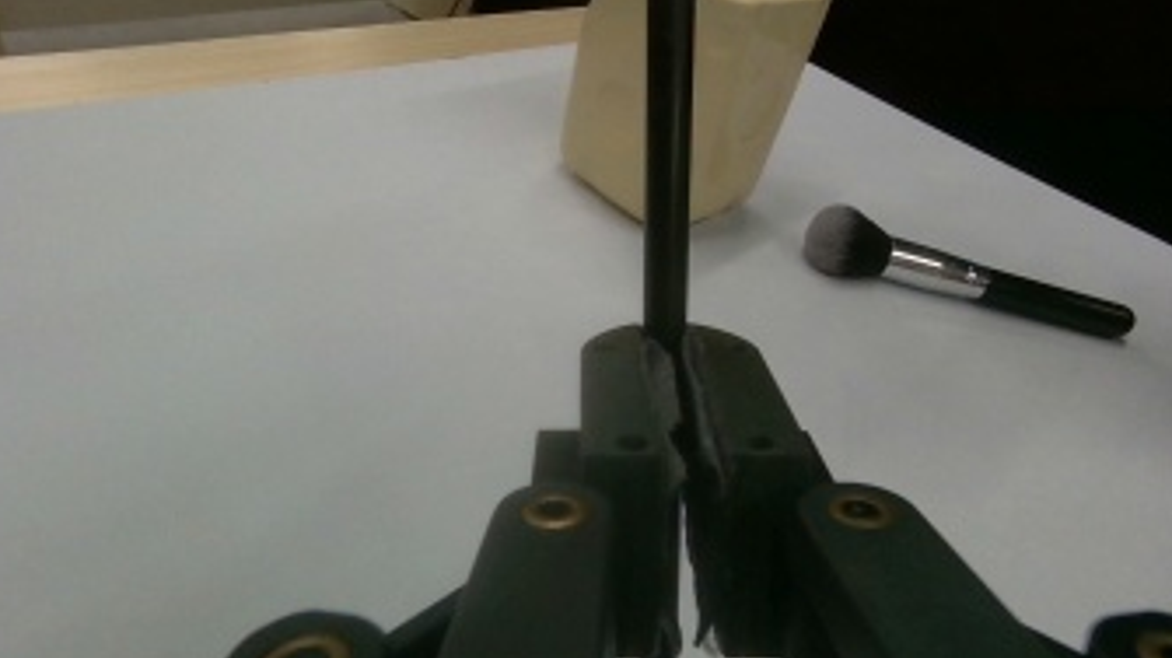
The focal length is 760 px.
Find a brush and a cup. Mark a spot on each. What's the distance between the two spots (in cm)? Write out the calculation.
Brush: at (851, 250), depth ≈ 34.5 cm
Cup: at (757, 1), depth ≈ 27.9 cm
Offset in the image plane ≈ 10.2 cm
Depth offset = 34.5 - 27.9 = 6.6 cm
Straight-line distance = √(offset in the image plane² + depth offset²) = √(10.2² + 6.6²) = 12.1 cm
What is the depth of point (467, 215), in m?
0.326
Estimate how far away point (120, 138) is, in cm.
31.2
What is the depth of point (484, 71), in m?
0.441
